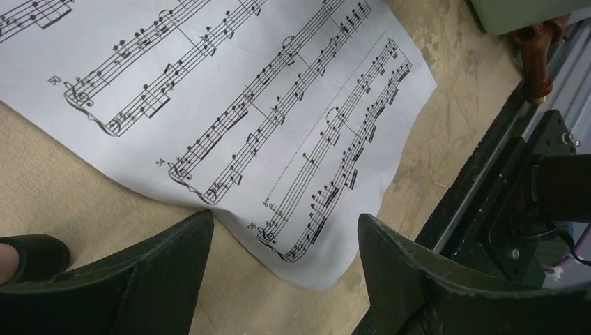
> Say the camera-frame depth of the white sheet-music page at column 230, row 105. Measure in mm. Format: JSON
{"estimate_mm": 162}
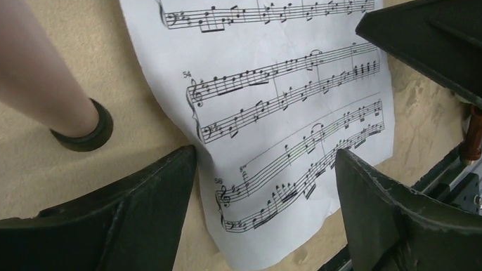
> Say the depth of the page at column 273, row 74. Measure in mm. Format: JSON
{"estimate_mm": 187}
